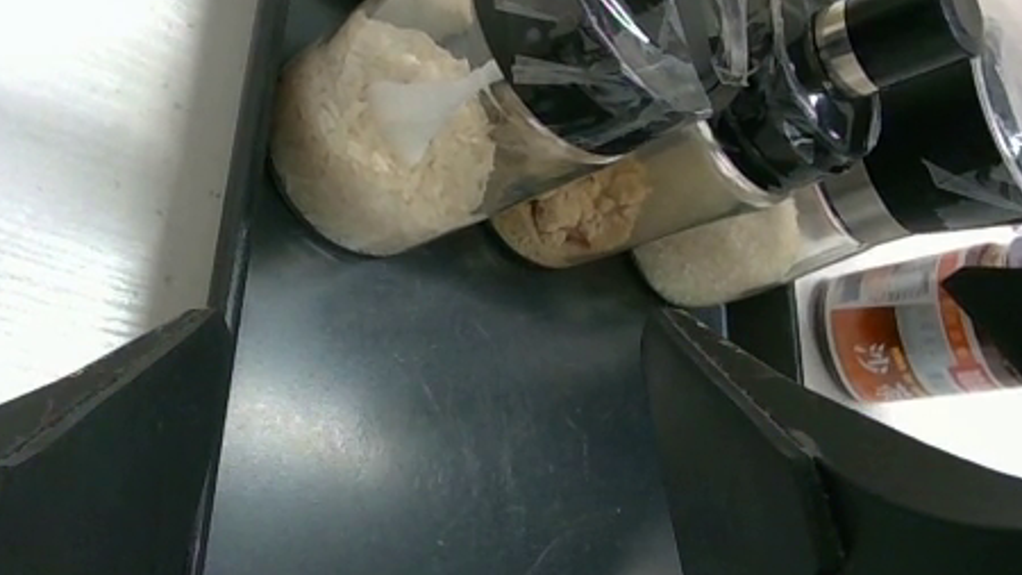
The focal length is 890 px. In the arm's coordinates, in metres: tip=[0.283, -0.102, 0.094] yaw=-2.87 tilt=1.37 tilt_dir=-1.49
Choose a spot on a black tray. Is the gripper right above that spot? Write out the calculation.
Black tray: pixel (434, 571)
Spot straight below the gripper: (208, 409)
Error right in the picture ≈ 0.069 m
Error up in the picture ≈ -0.034 m
Picture right, in the arm's axes = (cos(yaw), sin(yaw)) = (cos(-2.87), sin(-2.87)) = (-0.963, -0.268)
Picture up, in the arm's axes = (-sin(yaw), cos(yaw)) = (0.268, -0.963)
Move = error right * picture right + error up * picture up = 0.069 * (-0.963, -0.268) + (-0.034) * (0.268, -0.963) = (-0.076, 0.014) m
Goal = tip + move = (0.283, -0.102) + (-0.076, 0.014) = (0.207, -0.088) m
Distance to move = sqrt((-0.076)^2 + 0.014^2) = 0.077 m
Lined up (within 0.02 m)? 0.077 >= 0.02, so no
